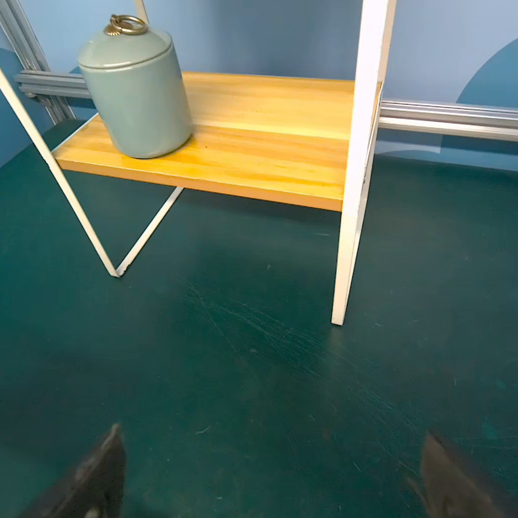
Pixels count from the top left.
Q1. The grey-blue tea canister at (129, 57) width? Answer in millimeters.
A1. 75

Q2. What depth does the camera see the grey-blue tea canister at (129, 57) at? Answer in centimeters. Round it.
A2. 26

